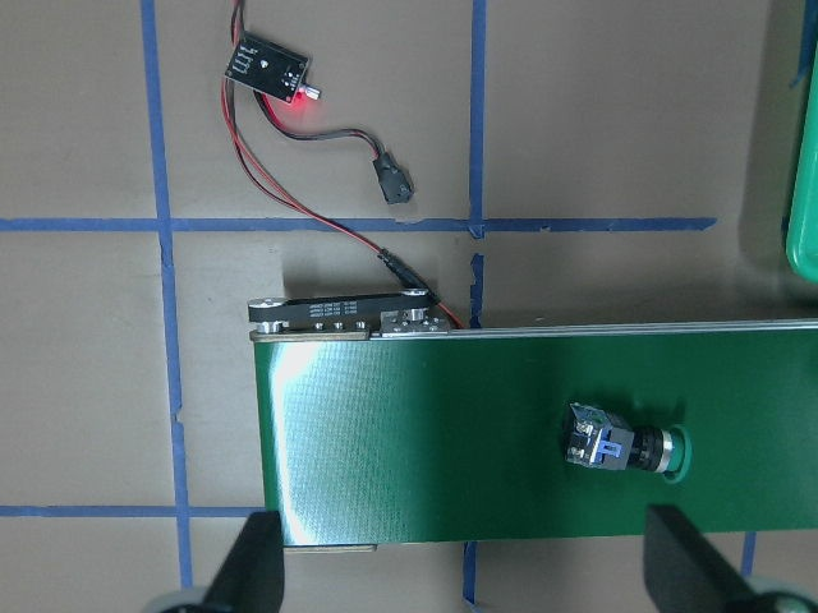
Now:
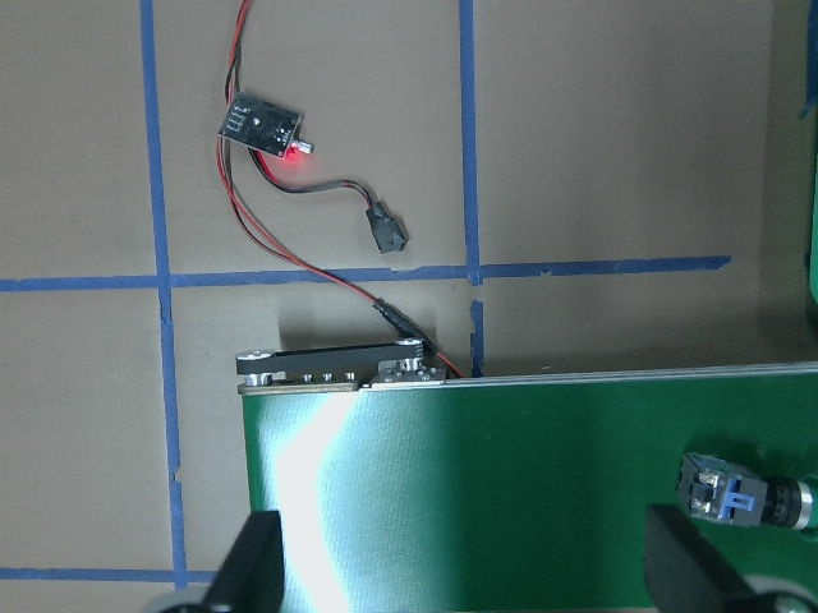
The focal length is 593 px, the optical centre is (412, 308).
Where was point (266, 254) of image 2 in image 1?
[271, 201]
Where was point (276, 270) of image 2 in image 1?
[281, 217]
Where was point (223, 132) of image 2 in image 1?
[228, 73]
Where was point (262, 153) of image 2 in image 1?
[268, 97]
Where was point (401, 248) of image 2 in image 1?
[408, 200]
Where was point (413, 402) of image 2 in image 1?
[417, 352]
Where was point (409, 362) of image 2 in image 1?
[415, 312]
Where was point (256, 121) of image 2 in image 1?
[263, 64]
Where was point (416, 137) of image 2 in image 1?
[424, 88]
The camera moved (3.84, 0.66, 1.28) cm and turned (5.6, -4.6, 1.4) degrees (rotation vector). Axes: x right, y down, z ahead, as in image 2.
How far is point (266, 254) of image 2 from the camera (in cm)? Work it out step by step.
Same point in image 1: (271, 201)
Lens distortion: small
With the camera's turn undone = (271, 201) rotated by (-5.6, 4.6, -1.4) degrees = (320, 264)
Shift in x = 320 − 266 = 54 px
Pixels from centre = 320 − 412 = -92 px
Depth = (focal length × move right − pixels from centre × move ahead) ÷ shift = (593 × 3.84 − (-92) × 1.28) ÷ 54 = (2277.12 − (-117.76)) ÷ 54 = 2394.88 ÷ 54 = 44.3 cm
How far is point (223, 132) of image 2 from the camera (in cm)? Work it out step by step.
Same point in image 1: (228, 73)
Lens distortion: small
With the camera's turn undone = (228, 73) rotated by (-5.6, 4.6, -1.4) degrees = (279, 146)
Shift in x = 279 − 223 = 56 px
Pixels from centre = 279 − 412 = -133 px
Depth = (focal length × move right − pixels from centre × move ahead) ÷ shift = (593 × 3.84 − (-133) × 1.28) ÷ 56 = (2277.12 − (-170.24)) ÷ 56 = 2447.36 ÷ 56 = 43.7 cm
